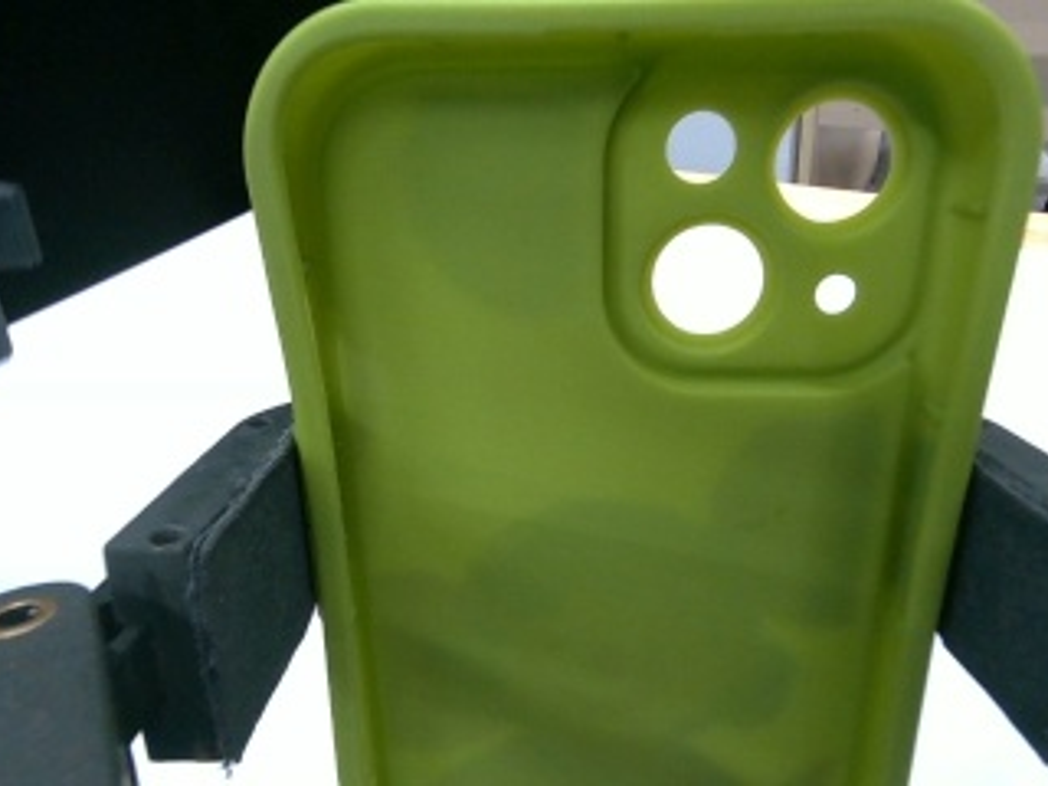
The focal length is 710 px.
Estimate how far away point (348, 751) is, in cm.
9.0
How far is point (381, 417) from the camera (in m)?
0.082
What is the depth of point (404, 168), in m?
0.074
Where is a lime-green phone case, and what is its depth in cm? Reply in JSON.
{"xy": [623, 492], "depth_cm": 8.3}
